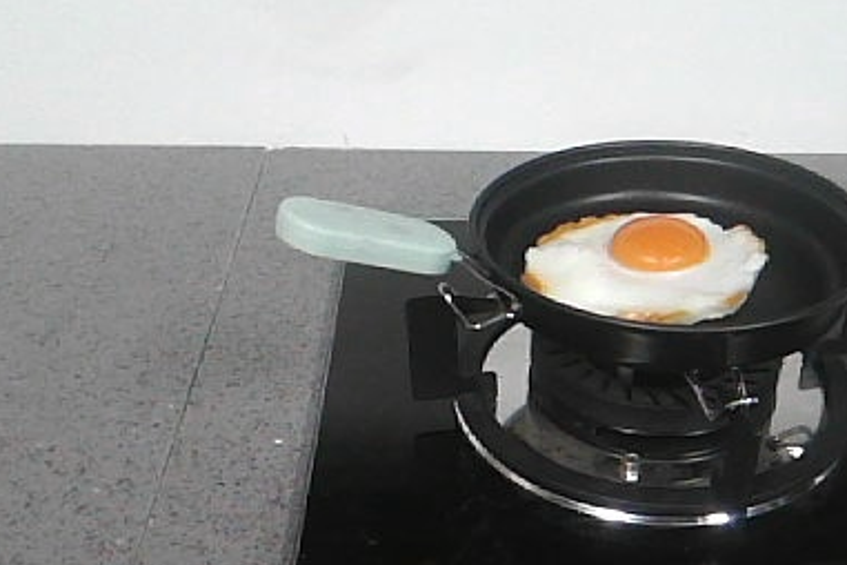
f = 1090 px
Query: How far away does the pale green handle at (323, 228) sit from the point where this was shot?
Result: 37.0 cm
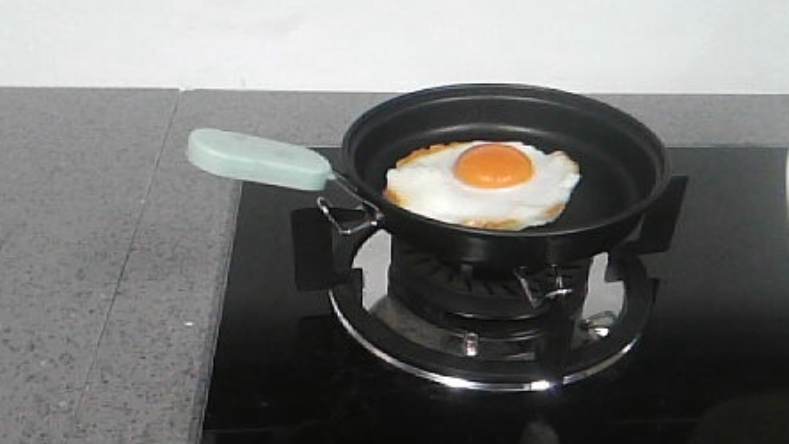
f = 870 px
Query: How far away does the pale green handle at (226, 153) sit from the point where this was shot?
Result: 37.1 cm
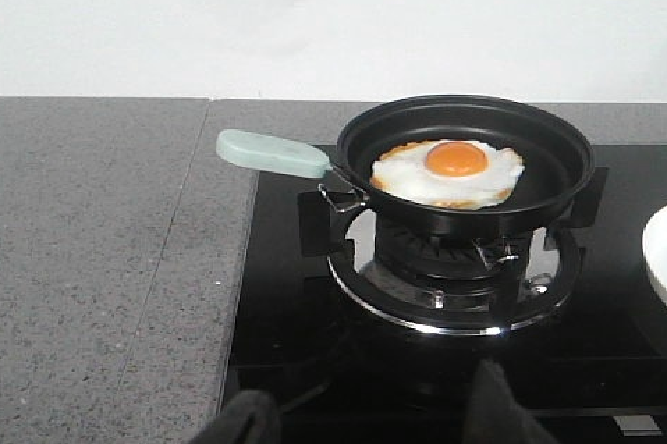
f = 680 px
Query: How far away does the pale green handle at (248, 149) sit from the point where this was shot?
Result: 37.3 cm
